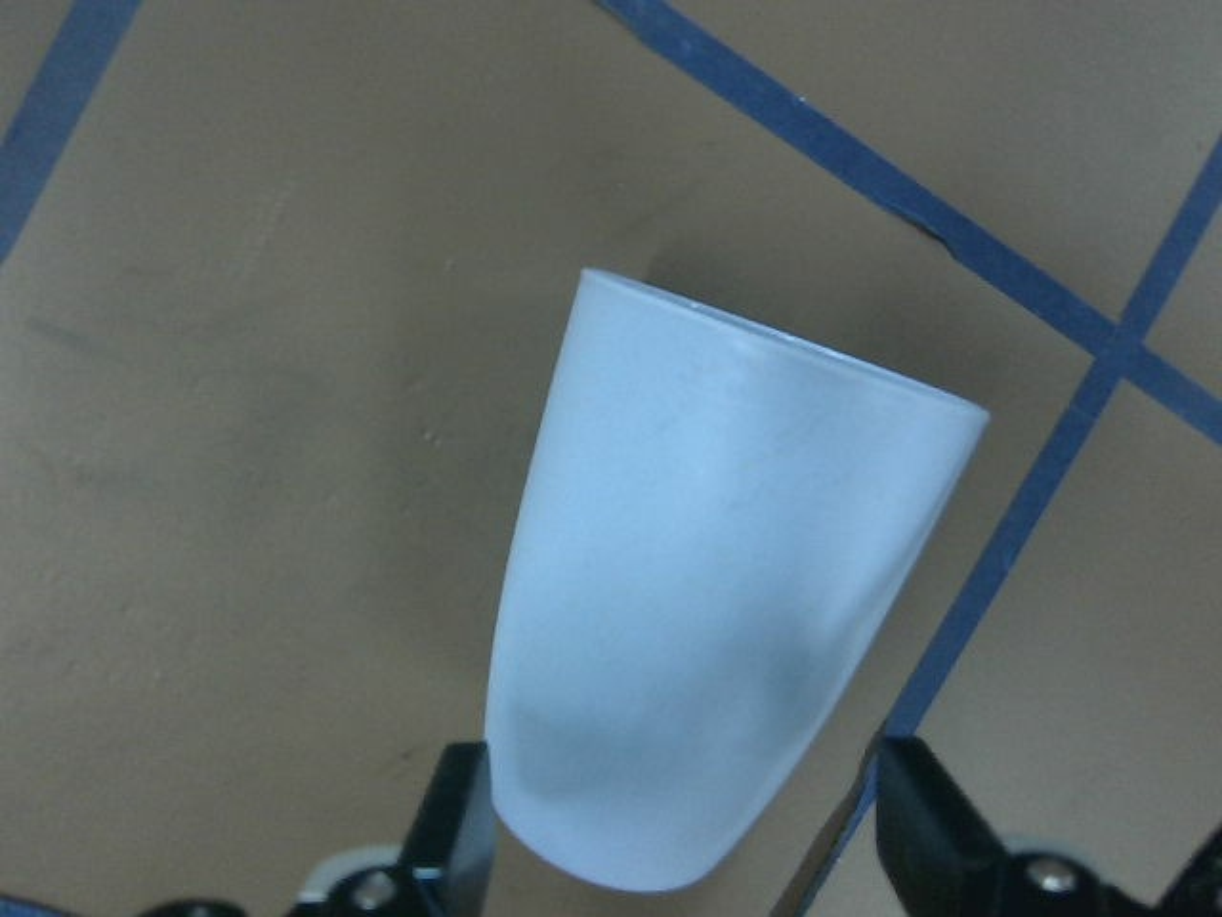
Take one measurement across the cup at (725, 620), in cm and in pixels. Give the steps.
Actual span ≈ 7.6 cm
Endpoints: (512, 544), (857, 668)
Apparent span = √((857 − 512)² + (668 − 544)²) = 367 px
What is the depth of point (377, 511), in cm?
19.6
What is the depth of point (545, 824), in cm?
16.8
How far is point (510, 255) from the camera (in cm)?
19.3
